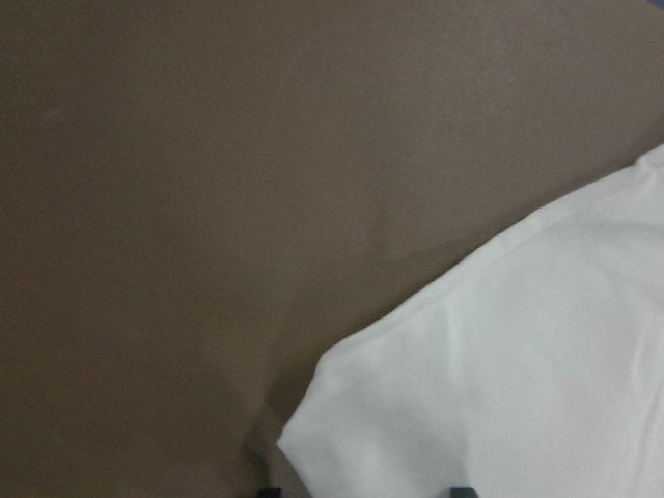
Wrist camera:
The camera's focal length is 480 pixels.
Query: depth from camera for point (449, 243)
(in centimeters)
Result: 17.0 centimeters
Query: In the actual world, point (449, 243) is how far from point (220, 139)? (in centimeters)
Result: 8.5 centimeters
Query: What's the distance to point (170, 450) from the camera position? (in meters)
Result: 0.146 meters
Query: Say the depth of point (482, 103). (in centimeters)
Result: 17.5 centimeters
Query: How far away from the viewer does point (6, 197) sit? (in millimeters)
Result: 138 millimeters
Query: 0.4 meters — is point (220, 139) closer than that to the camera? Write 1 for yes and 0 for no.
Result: 1
